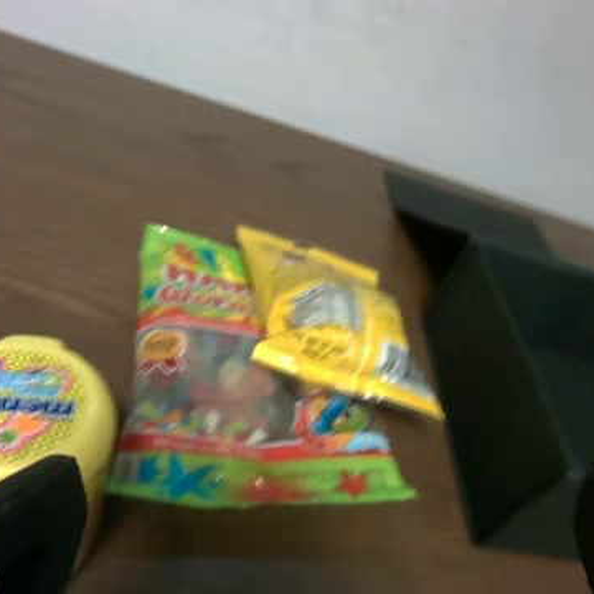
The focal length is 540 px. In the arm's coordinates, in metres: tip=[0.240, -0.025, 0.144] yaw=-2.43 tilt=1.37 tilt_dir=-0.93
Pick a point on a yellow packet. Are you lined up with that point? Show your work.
Yellow packet: at (339, 345)
Where the gripper would land if it went straight down: below the image
Error right in the image ≈ 0.043 m
Error up in the image ≈ 0.149 m
Image right, in the arm's axes = (cos(yaw), sin(yaw)) = (cos(-2.43), sin(-2.43)) = (-0.757, -0.653)
Image up, in the arm's axes = (-sin(yaw), cos(yaw)) = (0.653, -0.757)
Move = error right * image right + error up * image up = 0.043 * (-0.757, -0.653) + 0.149 * (0.653, -0.757) = (0.065, -0.141) m
Target = tip + move = (0.240, -0.025) + (0.065, -0.141) = (0.305, -0.166) m
Distance to move = sqrt(0.065^2 + (-0.141)^2) = 0.155 m
Lined up (within 0.02 m)? 0.155 >= 0.02, so no
